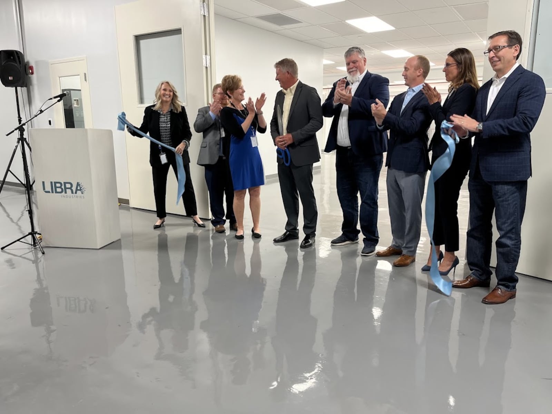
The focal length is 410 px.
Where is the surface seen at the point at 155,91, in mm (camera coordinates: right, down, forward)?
(-1307, -1260, 4430)

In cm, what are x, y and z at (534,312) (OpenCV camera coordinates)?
(161, 66, 253)

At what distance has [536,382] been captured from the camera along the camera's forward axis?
1854 millimetres

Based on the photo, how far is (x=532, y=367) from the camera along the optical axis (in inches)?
77.6

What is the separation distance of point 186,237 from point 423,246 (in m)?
2.33

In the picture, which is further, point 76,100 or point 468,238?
point 76,100

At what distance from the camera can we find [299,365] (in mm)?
1975

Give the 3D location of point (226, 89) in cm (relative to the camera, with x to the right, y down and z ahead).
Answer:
(-45, -107, 371)

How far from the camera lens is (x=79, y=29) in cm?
564

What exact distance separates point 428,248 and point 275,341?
2.17 m

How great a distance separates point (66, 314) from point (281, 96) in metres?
2.48

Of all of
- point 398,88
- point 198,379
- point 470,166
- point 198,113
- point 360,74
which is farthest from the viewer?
point 398,88

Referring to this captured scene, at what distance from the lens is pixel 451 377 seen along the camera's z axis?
6.19 feet

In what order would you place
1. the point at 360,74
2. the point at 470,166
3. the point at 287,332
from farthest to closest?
1. the point at 360,74
2. the point at 470,166
3. the point at 287,332

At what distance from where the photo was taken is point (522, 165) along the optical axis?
2.47 metres

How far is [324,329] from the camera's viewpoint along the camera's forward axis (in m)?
2.32

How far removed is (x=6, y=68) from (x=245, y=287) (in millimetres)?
5467

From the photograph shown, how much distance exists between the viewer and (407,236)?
10.8 ft

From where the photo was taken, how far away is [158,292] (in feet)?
9.31

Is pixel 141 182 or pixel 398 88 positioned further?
pixel 398 88

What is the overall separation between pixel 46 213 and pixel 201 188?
1.66m

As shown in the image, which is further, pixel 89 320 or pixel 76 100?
pixel 76 100

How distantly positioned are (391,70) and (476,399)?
13.9 m
